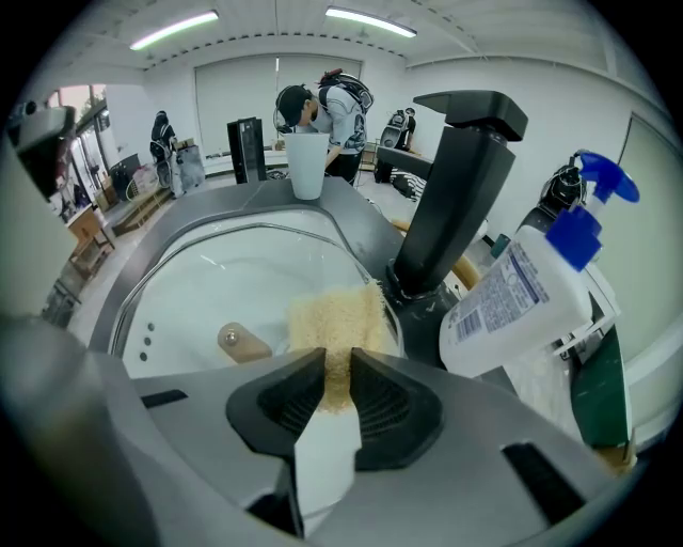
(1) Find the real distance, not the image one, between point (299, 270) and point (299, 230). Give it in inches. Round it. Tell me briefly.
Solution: The distance from point (299, 270) to point (299, 230) is 3 in.
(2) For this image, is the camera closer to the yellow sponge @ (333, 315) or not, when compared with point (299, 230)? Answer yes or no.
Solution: yes
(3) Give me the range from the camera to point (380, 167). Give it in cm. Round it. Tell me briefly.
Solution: The range from the camera to point (380, 167) is 296 cm.
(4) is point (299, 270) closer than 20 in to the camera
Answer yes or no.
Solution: yes
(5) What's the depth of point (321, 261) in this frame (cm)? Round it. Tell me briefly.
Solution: From the viewpoint of this photo, point (321, 261) is 22 cm away.
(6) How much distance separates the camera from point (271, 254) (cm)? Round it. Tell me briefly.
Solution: From where the picture was taken, point (271, 254) is about 22 cm away.
